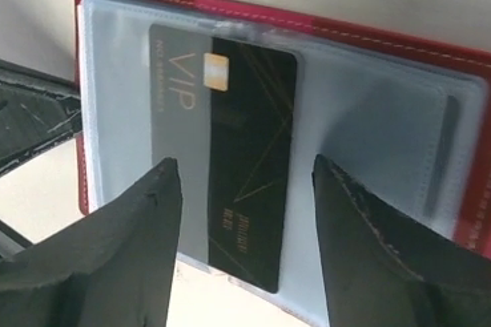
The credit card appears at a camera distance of 7 in.
